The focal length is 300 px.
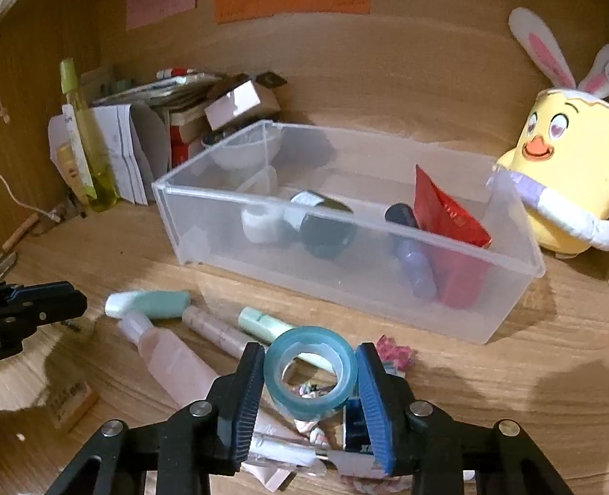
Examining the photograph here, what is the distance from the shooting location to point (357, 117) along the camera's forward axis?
0.365 meters

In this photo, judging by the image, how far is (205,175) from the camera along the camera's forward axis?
24.5 centimetres

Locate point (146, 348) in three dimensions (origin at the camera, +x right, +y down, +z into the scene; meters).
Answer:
(-0.099, 0.061, 0.162)

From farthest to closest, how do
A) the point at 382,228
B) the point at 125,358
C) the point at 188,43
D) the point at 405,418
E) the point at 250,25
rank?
the point at 188,43, the point at 250,25, the point at 125,358, the point at 382,228, the point at 405,418

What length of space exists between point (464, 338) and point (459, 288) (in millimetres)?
49

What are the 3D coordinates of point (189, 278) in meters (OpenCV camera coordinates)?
(-0.094, 0.024, 0.233)

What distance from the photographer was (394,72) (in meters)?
0.314

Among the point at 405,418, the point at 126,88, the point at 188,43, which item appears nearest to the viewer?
the point at 405,418

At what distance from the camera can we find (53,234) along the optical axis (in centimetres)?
31.1

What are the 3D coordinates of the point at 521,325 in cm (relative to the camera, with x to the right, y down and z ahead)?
(16.5, 5.4, 17.9)

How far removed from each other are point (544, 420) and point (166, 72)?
0.584 metres

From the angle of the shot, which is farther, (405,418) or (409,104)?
(409,104)

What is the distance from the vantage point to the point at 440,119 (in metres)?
0.329

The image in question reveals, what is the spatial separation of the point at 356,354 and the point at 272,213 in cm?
9.4

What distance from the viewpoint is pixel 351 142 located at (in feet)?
0.931

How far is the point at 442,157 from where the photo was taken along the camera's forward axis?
254 mm

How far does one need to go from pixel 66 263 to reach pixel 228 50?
0.344 metres

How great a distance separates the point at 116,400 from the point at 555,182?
0.377m

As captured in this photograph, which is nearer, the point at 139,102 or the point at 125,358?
the point at 125,358

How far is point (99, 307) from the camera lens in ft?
0.682

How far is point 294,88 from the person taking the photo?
364 mm

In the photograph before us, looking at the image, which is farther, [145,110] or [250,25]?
[250,25]

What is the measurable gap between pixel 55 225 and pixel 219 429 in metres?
0.445
